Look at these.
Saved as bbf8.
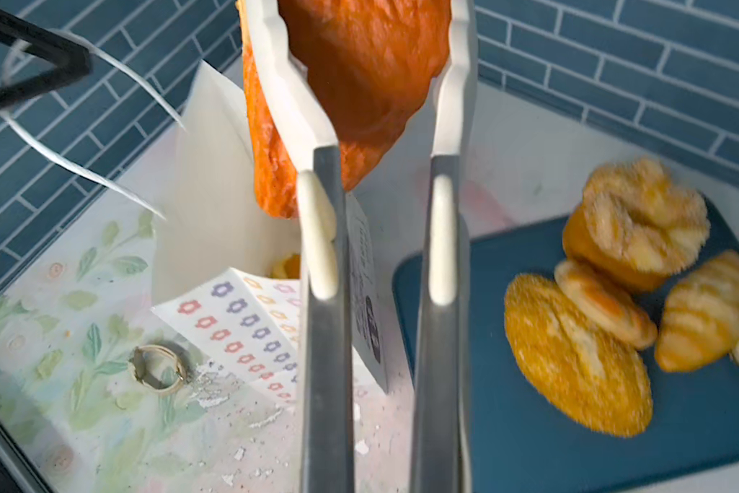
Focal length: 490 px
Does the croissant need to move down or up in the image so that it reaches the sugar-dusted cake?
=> Up
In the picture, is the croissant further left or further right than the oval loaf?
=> Right
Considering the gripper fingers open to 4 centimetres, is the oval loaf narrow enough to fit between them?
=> No
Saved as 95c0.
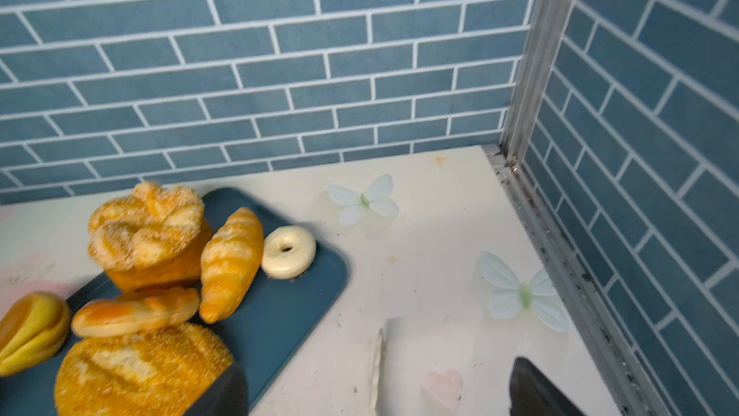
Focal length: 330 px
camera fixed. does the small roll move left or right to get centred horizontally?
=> Right
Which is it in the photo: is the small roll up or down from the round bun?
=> Up
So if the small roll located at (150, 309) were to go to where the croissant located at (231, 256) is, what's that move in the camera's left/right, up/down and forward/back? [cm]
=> Right by 5.0 centimetres / up by 3.4 centimetres / forward by 6.1 centimetres
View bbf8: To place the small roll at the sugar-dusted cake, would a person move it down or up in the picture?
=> Up
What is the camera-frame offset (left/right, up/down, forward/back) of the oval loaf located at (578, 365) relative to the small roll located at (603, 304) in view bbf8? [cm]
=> Left by 2.0 centimetres / down by 5.4 centimetres / forward by 0.8 centimetres
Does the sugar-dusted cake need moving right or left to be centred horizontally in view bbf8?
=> Left
